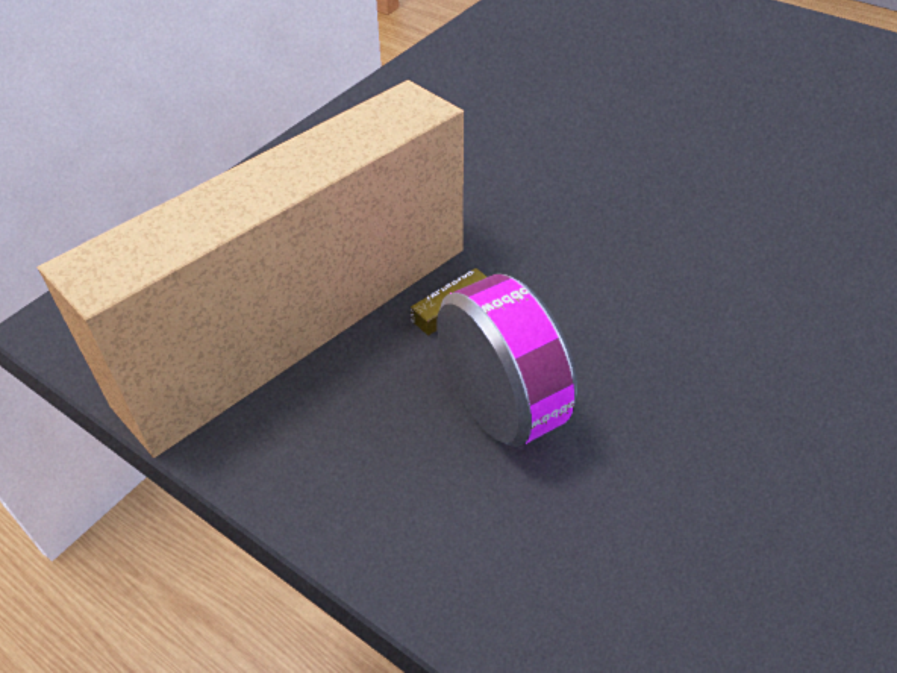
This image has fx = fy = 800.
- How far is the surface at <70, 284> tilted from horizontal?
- 0 degrees
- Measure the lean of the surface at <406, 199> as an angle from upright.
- 0 degrees
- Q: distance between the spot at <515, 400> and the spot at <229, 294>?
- 151 mm
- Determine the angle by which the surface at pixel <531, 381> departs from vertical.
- 36 degrees
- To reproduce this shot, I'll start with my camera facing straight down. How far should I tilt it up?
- 42 degrees
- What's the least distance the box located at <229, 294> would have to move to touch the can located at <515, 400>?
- 62 mm
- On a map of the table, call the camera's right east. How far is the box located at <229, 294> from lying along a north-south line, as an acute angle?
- 46 degrees
